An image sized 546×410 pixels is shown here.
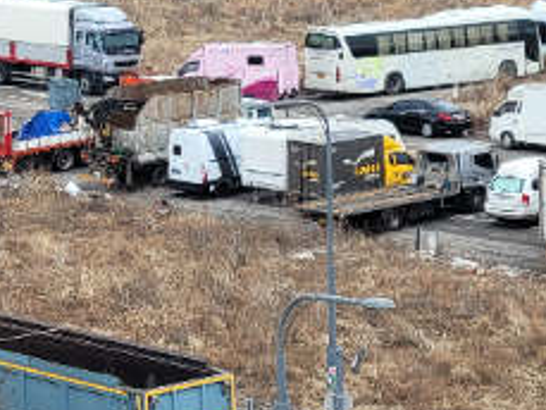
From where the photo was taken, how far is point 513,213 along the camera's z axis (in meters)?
45.8

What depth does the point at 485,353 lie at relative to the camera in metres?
35.1

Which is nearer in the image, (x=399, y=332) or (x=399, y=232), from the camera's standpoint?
(x=399, y=332)

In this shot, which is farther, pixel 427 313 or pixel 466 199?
pixel 466 199

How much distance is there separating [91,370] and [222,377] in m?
2.49

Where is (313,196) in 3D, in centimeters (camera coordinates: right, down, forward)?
(91, -19, 4627)

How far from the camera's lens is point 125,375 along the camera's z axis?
27.2 m

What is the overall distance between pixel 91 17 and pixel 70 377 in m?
39.5

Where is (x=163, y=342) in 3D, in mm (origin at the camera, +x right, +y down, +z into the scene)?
(-1949, 2440, 36170)

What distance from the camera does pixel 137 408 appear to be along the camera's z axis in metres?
24.9

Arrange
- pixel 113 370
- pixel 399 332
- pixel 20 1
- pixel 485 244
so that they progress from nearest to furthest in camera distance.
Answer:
1. pixel 113 370
2. pixel 399 332
3. pixel 485 244
4. pixel 20 1

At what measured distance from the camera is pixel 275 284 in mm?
39400

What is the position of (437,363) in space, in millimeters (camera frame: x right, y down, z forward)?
(2779, 2689, 34814)

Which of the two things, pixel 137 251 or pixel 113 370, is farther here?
pixel 137 251

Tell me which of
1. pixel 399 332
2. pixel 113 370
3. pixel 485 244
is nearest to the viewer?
pixel 113 370

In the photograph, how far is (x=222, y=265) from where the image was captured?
4129cm

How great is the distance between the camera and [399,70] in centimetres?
6442

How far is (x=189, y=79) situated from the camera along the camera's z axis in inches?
2144

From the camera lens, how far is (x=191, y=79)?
54.5 m

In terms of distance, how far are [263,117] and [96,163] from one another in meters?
4.35

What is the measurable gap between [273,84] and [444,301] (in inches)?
1000

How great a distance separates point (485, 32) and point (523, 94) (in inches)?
442

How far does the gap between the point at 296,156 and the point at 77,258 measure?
6.62 m
